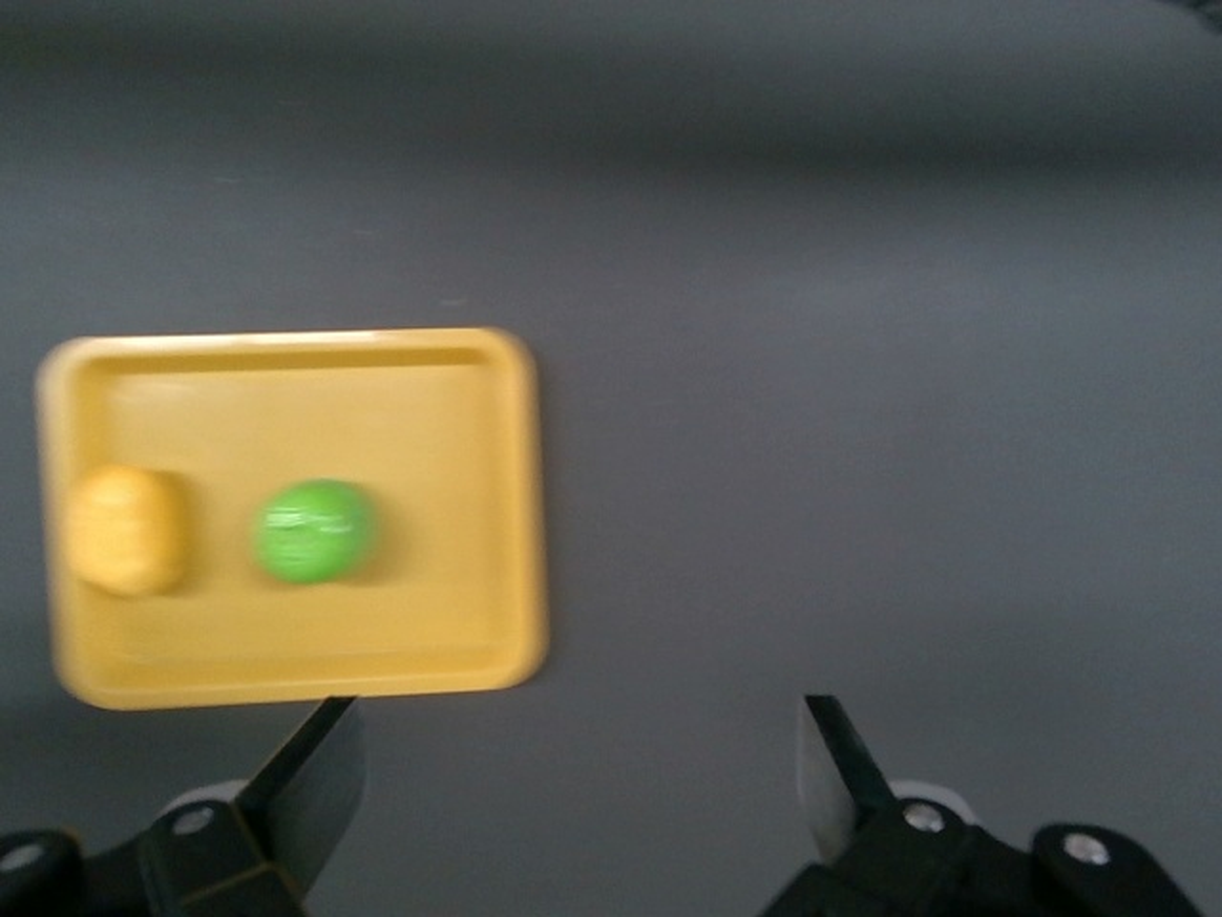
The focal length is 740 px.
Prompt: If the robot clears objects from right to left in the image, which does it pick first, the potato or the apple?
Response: the apple

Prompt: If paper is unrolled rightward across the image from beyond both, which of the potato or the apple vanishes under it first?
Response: the potato

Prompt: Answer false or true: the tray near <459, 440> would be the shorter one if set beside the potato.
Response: false

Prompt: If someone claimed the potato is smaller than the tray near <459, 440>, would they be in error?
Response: no

